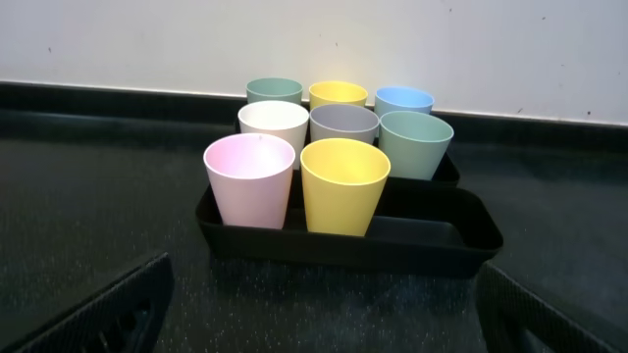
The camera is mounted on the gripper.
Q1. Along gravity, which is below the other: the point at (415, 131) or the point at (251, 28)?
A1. the point at (415, 131)

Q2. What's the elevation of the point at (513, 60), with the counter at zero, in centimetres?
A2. 13.3 cm

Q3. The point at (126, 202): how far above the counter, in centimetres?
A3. 0.0 cm

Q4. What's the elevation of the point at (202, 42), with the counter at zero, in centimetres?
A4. 12.6 cm

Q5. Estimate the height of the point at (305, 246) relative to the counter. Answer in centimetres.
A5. 2.8 cm

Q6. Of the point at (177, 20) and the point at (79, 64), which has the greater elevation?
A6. the point at (177, 20)

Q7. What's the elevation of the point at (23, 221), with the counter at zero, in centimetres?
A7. 0.0 cm

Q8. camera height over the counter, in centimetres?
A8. 22.7 cm

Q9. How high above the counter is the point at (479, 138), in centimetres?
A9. 1.9 cm

